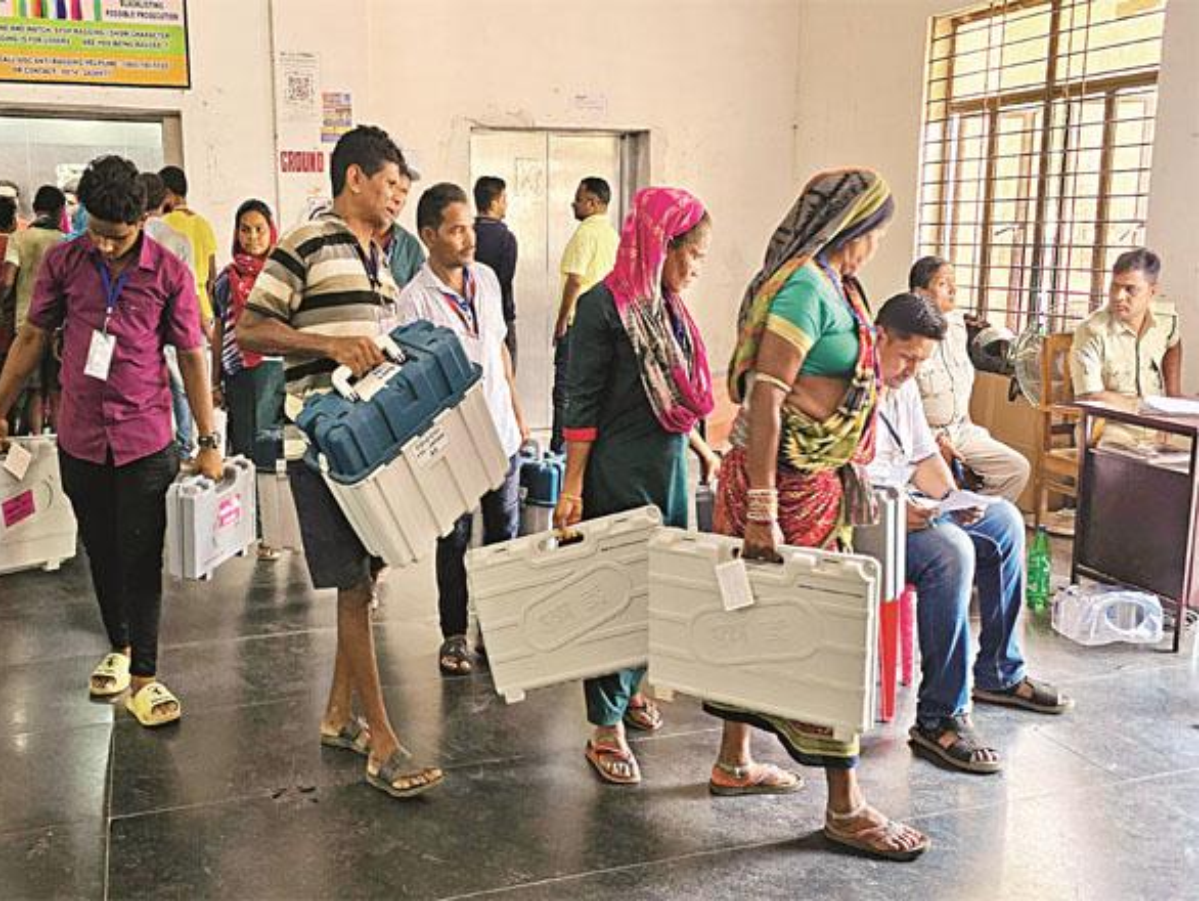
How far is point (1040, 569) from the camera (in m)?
4.480
